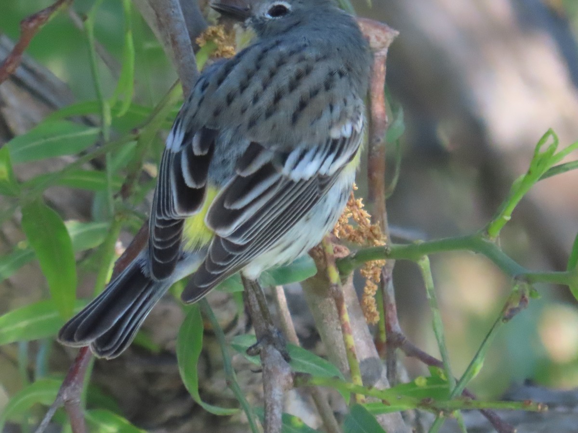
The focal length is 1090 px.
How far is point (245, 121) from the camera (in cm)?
31.9
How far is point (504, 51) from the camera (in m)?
0.44
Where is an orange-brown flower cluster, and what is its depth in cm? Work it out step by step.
Location: (363, 238)
Edges: (353, 186), (376, 323)
Size in the image = √((376 - 353)² + (323 - 186)²) = 139 px
Physical size ≈ 3.9 cm
Depth = focal length × physical size / size in the image = 1090 × 3.9 / 139 = 30.6 cm
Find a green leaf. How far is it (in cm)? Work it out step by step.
Location: (115, 109)
Edges: (46, 116), (174, 116)
Size in the image = 174 - 46 = 128 px
Physical size ≈ 4.0 cm
Depth = focal length × physical size / size in the image = 1090 × 4.0 / 128 = 34.1 cm
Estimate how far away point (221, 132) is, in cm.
31.8
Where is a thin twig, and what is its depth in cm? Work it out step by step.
Location: (378, 178)
Edges: (373, 22), (393, 383)
Size in the image = √((393 - 373)² + (383 - 22)²) = 362 px
Physical size ≈ 11.1 cm
Depth = focal length × physical size / size in the image = 1090 × 11.1 / 362 = 33.4 cm
